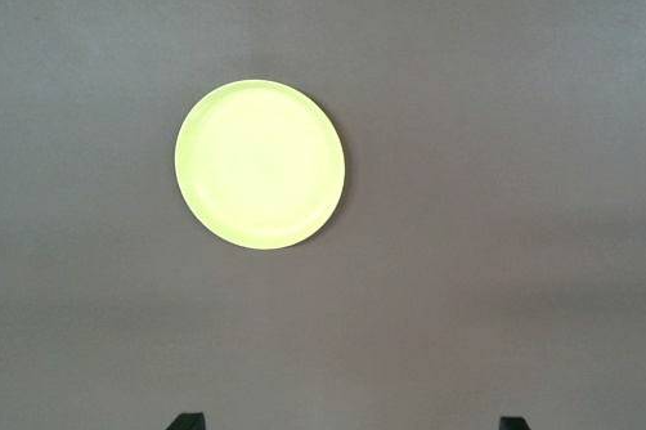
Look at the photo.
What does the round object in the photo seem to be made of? It looks like it is made of smooth plastic, though it could be a glazed ceramic.
distance from camera to the yellow plate at (260, 165) (centimeters)? Just the number. 55.9
Could you tell me the width of the yellow plate at (260, 165) (centimeters)? Just the number. 18.6
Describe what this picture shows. A round yellow-green plate lies on a plain grey surface, with two dark tips of a gripper just visible at the bottom edge.
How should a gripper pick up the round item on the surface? Pinch it gently by the rim and keep it level while lifting.
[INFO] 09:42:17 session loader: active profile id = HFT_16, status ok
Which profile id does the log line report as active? The active profile id is HFT_16.
